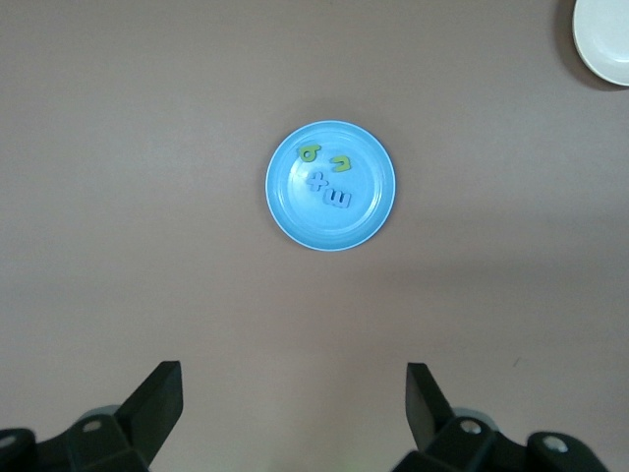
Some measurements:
Query: The blue plate at (330,176) width? Measure in millimeters.
Result: 200 mm
Query: Where along the depth axis is the blue plate at (330,176), counting from the camera? Measure in millimeters.
Result: 601 mm
